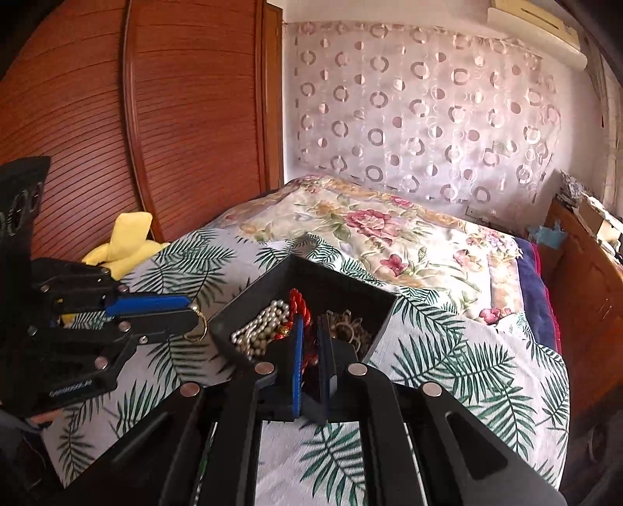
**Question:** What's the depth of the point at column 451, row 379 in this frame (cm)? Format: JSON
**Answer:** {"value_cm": 19.2}

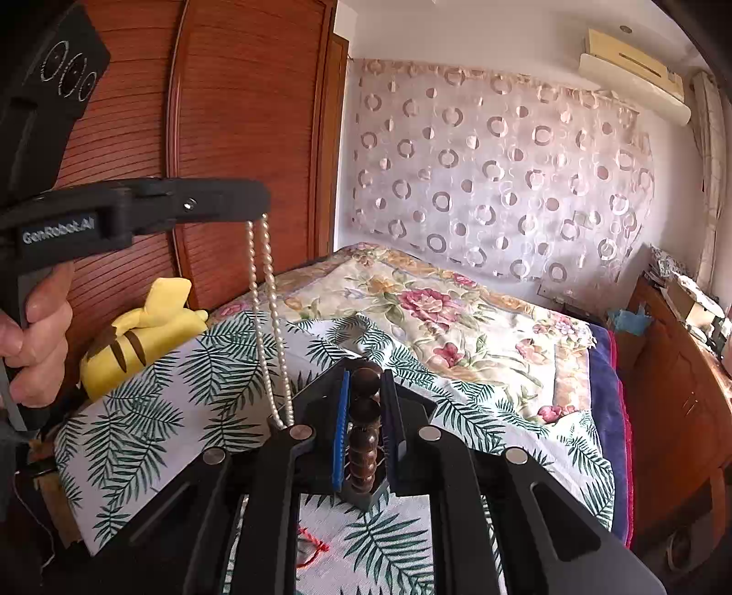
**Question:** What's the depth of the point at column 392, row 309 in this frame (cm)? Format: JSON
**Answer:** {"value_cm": 107.0}

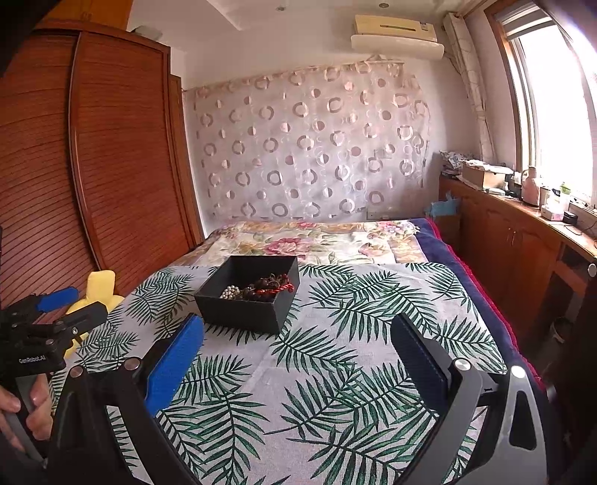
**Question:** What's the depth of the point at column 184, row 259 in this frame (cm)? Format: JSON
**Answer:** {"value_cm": 113.8}

